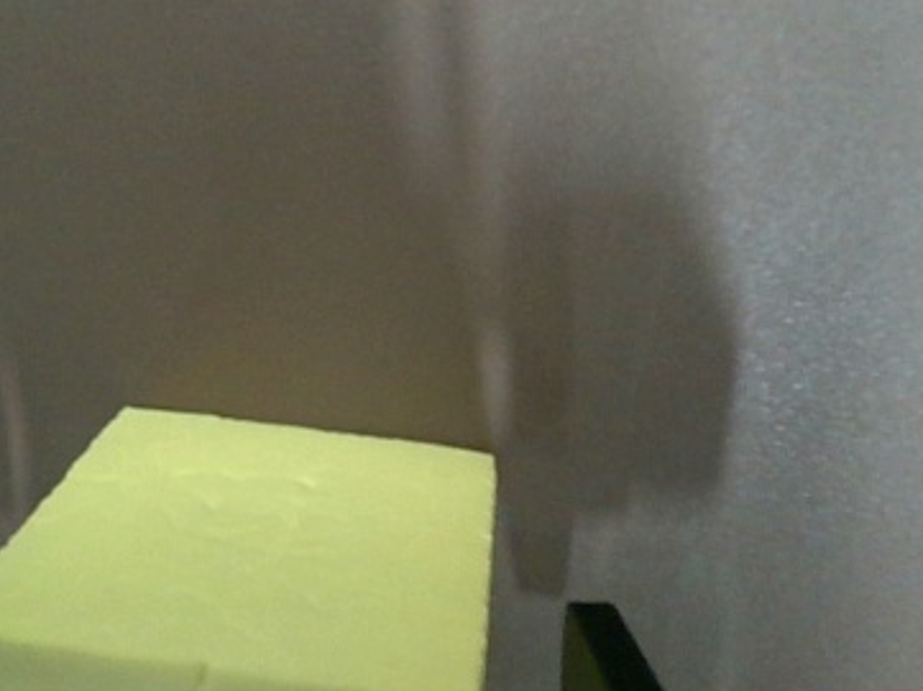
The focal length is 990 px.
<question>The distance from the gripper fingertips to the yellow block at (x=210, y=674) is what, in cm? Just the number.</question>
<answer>6.1</answer>
